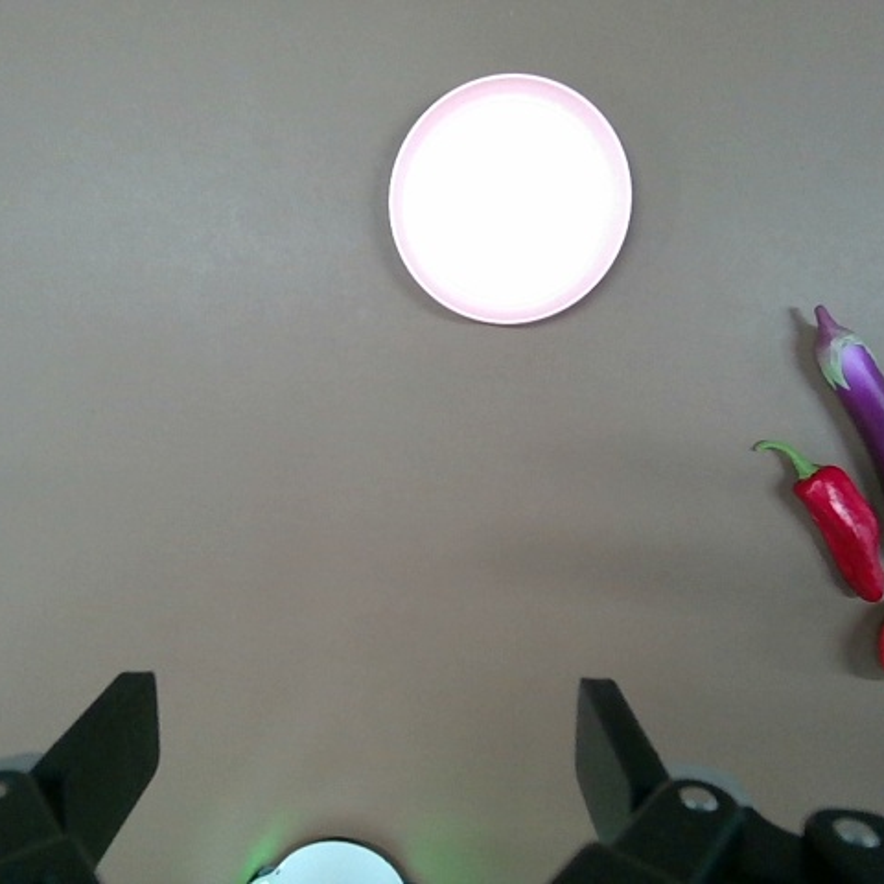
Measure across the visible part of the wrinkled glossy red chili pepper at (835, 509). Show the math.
Physical span ≈ 4.5 cm
Edges: (816, 523), (861, 492)
Span in the image = √((861 − 816)² + (523 − 492)²) = 55 px
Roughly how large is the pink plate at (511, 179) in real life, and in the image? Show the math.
Physical span ≈ 19.8 cm
Edges: (510, 74), (510, 323)
Span in the image = 323 − 74 = 249 px
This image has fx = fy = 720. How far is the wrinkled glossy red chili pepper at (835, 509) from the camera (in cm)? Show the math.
Depth = focal length × physical span ÷ span in the image = 720 × 4.5 ÷ 55 = 58.9 cm
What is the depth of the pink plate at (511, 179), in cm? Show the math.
Depth = focal length × physical span ÷ span in the image = 720 × 19.8 ÷ 249 = 57.3 cm
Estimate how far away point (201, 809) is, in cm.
72.6
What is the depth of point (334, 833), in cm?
72.2
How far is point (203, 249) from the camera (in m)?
0.629
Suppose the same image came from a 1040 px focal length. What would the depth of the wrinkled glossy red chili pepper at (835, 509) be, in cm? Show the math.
Depth = focal length × physical span ÷ span in the image = 1040 × 4.5 ÷ 55 = 85.1 cm
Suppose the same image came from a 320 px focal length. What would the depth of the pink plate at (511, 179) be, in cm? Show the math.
Depth = focal length × physical span ÷ span in the image = 320 × 19.8 ÷ 249 = 25.4 cm
